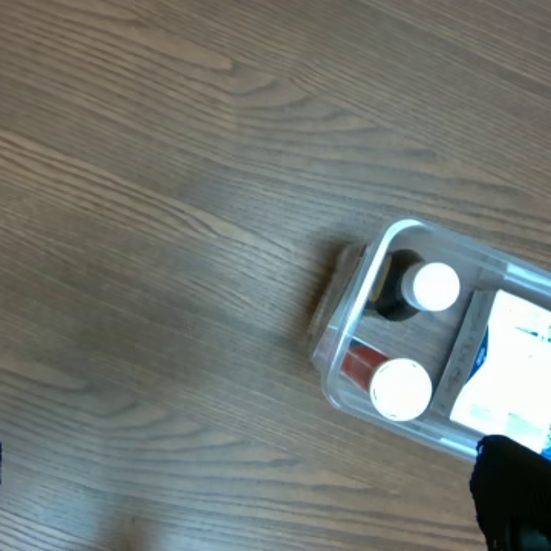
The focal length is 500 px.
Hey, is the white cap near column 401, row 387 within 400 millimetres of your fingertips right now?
Yes
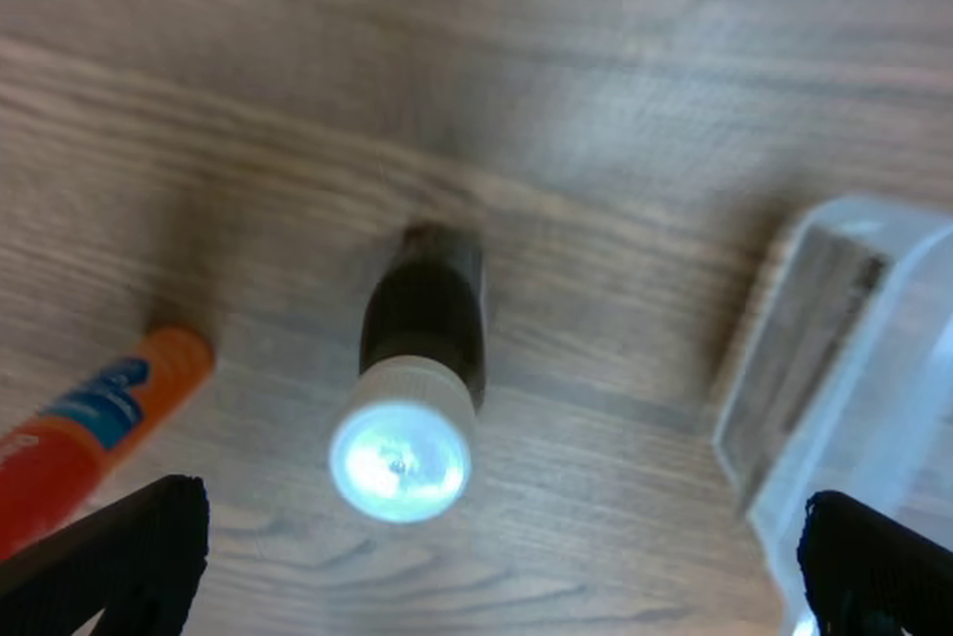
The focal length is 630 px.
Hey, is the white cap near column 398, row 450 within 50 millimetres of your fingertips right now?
Yes
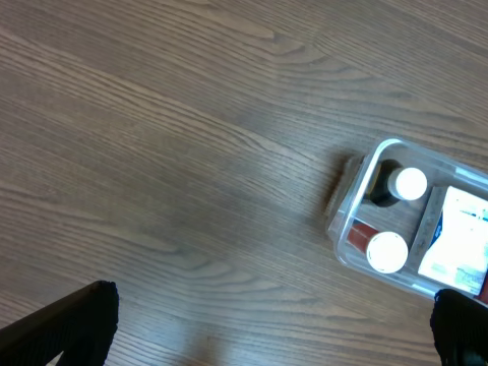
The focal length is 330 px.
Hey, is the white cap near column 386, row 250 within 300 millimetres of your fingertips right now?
Yes
